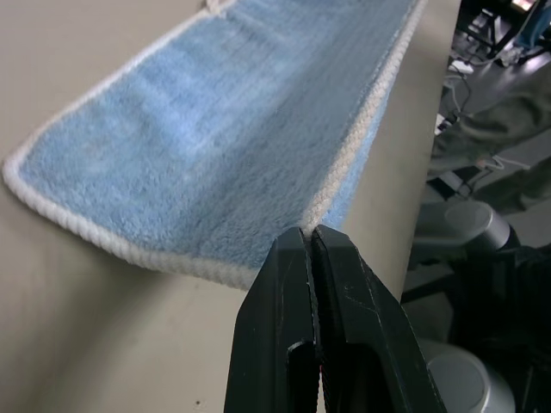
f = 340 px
(1) Not the pixel distance, the real one: how far is the spot at [11, 330] from the spot at [399, 322]? Give it in millimetres. Format: JSON
Solution: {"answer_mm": 148}
(2) Who's farther from the camera here, the spot at [11, 330] or the spot at [418, 193]? Format: JSON
Solution: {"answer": "spot at [418, 193]"}
(3) How far does the camera sit from the spot at [254, 55]? Give it in millimetres. Format: JSON
Solution: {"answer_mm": 250}
(4) Which one is farther, camera-wise: the spot at [399, 322] or the spot at [118, 163]? Format: JSON
Solution: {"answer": "spot at [118, 163]"}
